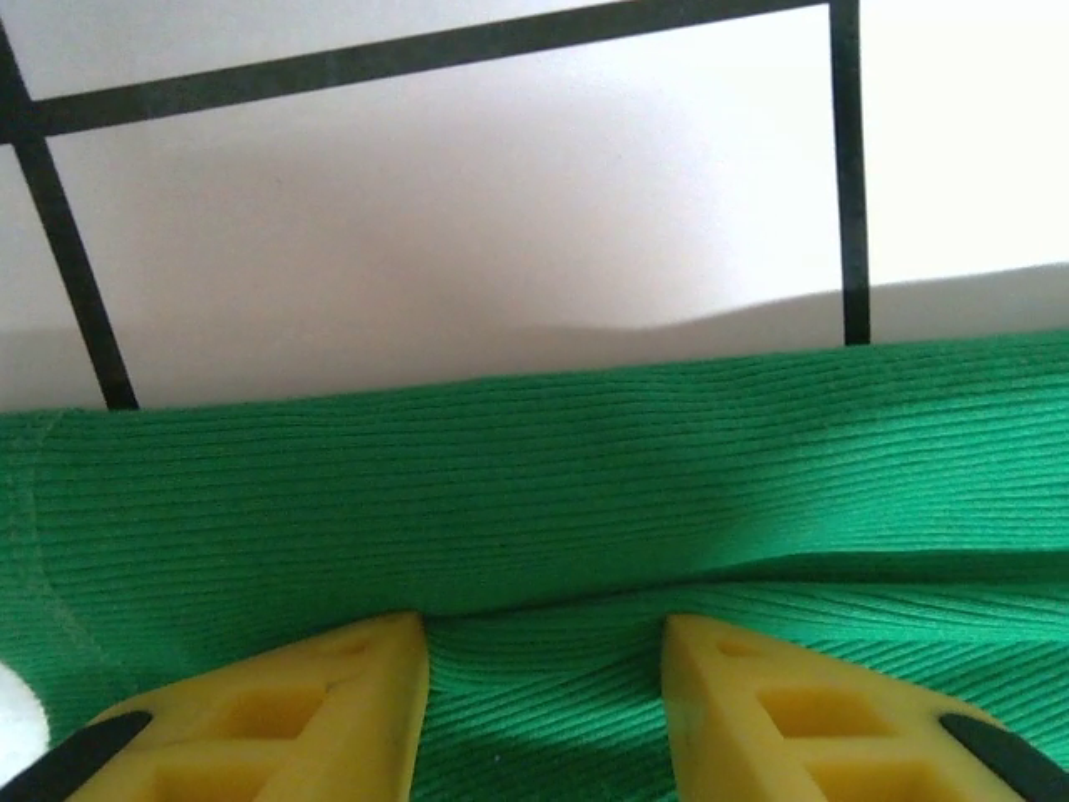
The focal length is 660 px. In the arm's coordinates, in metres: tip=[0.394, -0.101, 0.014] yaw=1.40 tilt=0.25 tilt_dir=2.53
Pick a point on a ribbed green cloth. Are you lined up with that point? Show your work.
Ribbed green cloth: pixel (552, 485)
Spot straight below the gripper: (541, 645)
Offset right in the picture ≈ 0.001 m
Offset up in the picture ≈ 0.025 m
Picture right, in the arm's axes = (cos(yaw), sin(yaw)) = (cos(1.40), sin(1.40)) = (0.170, 0.985)
Picture up, in the arm's axes = (-sin(yaw), cos(yaw)) = (-0.985, 0.170)
Move = offset right × picture right + offset up × picture up = 0.001 × (0.170, 0.985) + 0.025 × (-0.985, 0.170) = (-0.024, 0.005) m
Target = tip + move = (0.394, -0.101) + (-0.024, 0.005) = (0.370, -0.096) m
Length of the move = √((-0.024)² + 0.005²) = 0.025 m
Lined up (within 0.02 m)? 0.025 ≥ 0.02, so no
